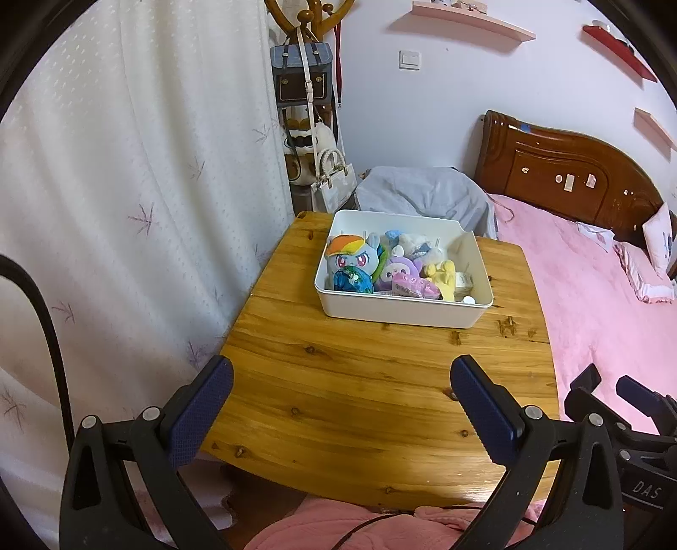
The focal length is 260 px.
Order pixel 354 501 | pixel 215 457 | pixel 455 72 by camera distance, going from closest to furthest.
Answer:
pixel 354 501 < pixel 215 457 < pixel 455 72

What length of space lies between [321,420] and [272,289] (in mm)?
289

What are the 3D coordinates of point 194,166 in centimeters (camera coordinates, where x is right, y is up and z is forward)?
(-26.7, 21.4, 39.0)

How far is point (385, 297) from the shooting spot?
40.4cm

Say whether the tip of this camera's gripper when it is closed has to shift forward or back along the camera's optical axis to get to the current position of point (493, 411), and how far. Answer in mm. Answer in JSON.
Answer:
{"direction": "back", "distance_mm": 61}

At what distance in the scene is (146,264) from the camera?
13.45 inches

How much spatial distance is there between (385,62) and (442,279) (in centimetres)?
96.1

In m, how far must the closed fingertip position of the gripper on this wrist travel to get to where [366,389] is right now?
0.295

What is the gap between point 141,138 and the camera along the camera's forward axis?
0.266 m

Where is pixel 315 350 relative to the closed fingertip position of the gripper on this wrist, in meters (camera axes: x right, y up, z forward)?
(-0.040, -0.083, 0.310)

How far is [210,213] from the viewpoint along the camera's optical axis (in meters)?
0.476

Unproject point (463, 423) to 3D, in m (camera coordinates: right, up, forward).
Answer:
(0.196, -0.222, 0.334)

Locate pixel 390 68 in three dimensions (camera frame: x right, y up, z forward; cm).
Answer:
(21.4, 88.8, 79.4)

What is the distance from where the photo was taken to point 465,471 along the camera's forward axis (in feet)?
0.919

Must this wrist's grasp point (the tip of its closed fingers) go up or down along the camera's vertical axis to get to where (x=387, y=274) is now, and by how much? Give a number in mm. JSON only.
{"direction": "up", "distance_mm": 50}

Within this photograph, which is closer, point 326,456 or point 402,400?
point 326,456

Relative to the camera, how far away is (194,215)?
457mm

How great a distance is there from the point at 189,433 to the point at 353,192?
978 millimetres

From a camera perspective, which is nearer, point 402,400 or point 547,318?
point 402,400

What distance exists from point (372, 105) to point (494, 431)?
1197 mm

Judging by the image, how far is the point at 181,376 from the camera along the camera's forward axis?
18.21 inches

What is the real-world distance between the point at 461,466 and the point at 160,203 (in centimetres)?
61.8

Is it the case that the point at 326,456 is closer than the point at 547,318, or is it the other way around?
the point at 326,456

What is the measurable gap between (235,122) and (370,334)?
521 mm

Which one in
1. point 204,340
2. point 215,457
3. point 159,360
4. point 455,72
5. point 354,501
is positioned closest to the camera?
point 354,501

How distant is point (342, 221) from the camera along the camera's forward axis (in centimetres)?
58.2

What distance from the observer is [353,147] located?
1102mm
